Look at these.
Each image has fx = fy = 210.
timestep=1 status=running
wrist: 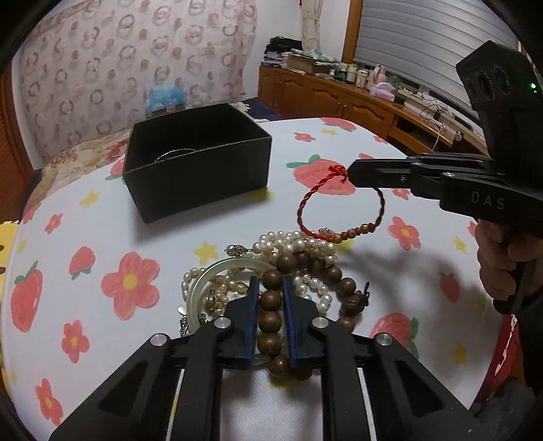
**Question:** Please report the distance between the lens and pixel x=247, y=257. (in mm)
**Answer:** 138

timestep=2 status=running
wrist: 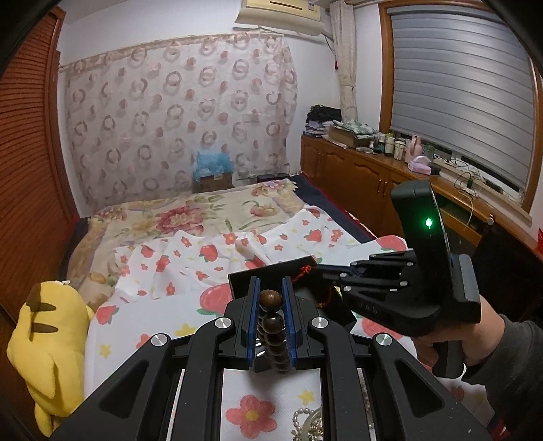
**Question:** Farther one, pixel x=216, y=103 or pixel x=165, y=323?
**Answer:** pixel x=216, y=103

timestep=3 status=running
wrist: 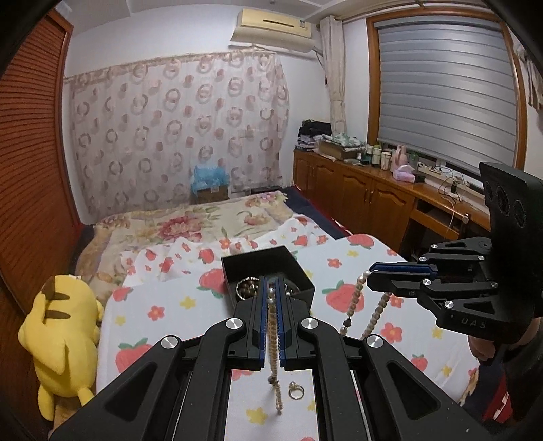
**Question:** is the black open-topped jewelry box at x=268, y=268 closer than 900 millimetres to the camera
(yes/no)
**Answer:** Yes

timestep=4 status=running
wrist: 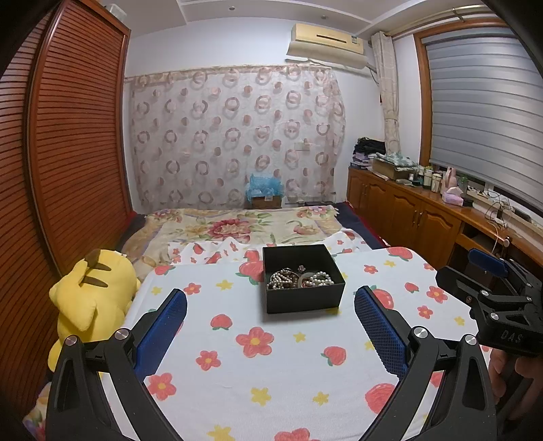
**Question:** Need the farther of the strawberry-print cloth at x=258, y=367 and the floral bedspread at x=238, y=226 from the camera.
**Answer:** floral bedspread

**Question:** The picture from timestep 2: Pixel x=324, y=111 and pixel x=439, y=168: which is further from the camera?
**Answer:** pixel x=324, y=111

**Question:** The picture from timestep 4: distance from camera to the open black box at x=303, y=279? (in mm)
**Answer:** 372

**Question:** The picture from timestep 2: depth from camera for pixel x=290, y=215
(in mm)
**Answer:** 1087

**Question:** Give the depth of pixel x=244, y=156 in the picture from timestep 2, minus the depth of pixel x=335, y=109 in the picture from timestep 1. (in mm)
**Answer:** 725

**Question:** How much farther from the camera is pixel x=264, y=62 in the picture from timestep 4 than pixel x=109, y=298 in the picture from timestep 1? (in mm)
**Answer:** 1519

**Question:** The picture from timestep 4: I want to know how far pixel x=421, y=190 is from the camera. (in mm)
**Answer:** 1353

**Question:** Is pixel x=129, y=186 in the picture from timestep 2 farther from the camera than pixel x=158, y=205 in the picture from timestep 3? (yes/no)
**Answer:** No

